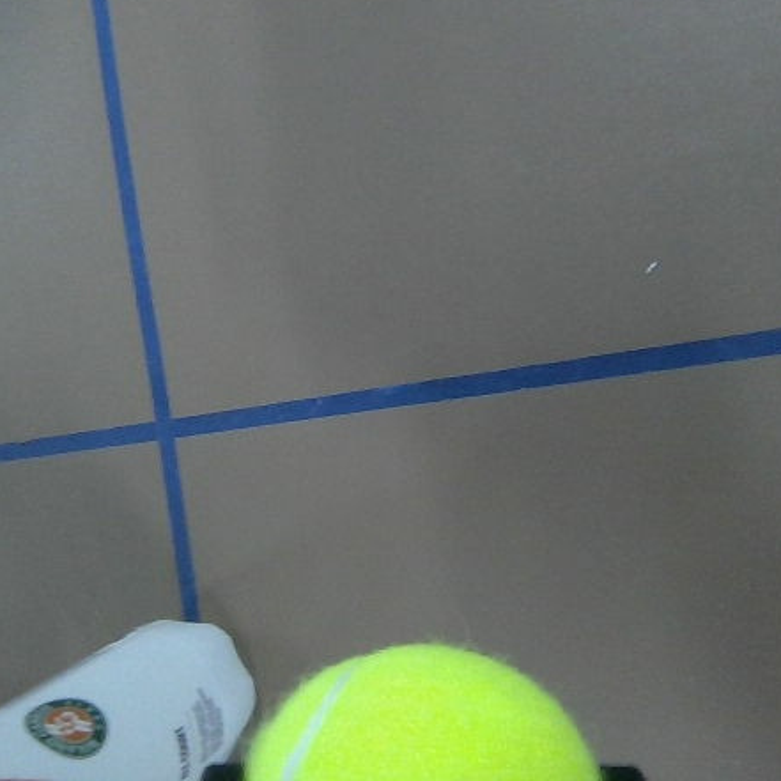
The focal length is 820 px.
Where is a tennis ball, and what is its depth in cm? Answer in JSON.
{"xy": [404, 711], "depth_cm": 13.1}
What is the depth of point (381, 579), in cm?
37.0
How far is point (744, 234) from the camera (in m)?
0.321
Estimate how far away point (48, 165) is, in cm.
43.9
